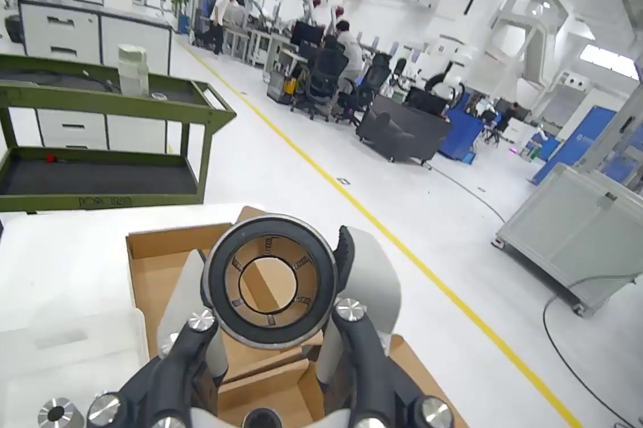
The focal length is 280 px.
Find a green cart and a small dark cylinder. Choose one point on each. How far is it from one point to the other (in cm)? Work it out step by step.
Green cart: at (101, 177), depth ~ 103.7 cm
Small dark cylinder: at (262, 420), depth ~ 34.1 cm
Offset in the image plane ~ 83.8 cm
Depth offset = 103.7 - 34.1 = 69.6 cm
Straight-line distance = sqrt(offset in the image plane**2 + depth offset**2) = sqrt(83.8**2 + 69.6**2) = 108.9 cm
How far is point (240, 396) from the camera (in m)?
0.392
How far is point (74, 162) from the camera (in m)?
1.063
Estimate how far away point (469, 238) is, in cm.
256.2
